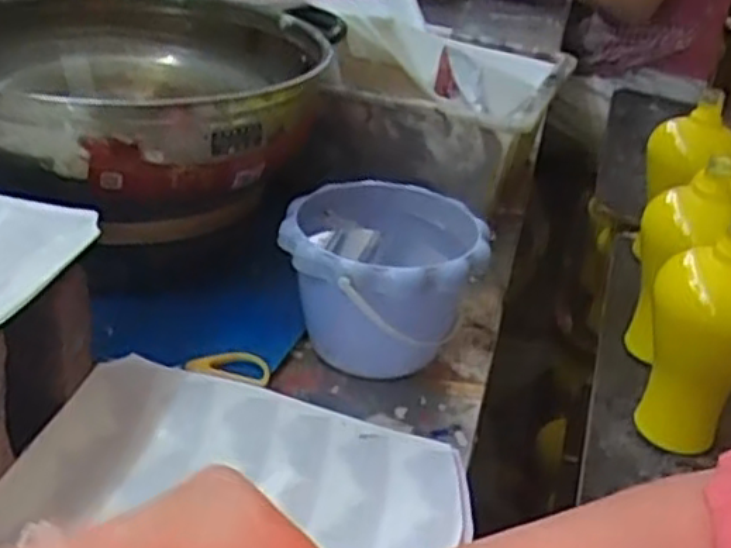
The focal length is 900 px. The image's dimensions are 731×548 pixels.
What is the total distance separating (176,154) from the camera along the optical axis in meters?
0.649

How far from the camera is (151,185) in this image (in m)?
0.660

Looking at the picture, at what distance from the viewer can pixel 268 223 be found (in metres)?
0.965

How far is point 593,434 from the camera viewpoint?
2.571 feet

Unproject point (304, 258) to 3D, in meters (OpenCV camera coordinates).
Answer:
(-0.044, -0.011, 0.645)

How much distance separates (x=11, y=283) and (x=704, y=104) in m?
0.782

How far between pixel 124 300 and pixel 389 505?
31.0 centimetres

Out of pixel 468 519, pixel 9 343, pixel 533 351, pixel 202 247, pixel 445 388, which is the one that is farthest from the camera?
pixel 533 351

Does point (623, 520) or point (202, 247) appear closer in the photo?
point (623, 520)

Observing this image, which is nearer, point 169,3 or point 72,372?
point 72,372

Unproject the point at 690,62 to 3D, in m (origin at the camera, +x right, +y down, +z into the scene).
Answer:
(0.824, -0.535, 2.249)

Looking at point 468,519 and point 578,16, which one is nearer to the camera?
point 468,519

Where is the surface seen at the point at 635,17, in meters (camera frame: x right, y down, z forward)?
(0.697, -0.661, 2.291)

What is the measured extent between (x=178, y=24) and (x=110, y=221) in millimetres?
310

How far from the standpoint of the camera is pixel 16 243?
1.836 feet

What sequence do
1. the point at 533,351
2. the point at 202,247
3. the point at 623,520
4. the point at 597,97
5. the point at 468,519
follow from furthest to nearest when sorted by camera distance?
the point at 597,97 > the point at 533,351 > the point at 202,247 > the point at 468,519 > the point at 623,520

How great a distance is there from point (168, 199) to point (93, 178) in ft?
0.197

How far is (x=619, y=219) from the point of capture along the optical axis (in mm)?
1253

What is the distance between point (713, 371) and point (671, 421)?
6.5cm

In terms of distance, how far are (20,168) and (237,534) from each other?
1.720 ft

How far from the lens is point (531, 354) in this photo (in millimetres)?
1072

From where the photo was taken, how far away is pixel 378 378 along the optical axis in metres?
0.716

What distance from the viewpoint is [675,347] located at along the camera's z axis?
71.7 centimetres
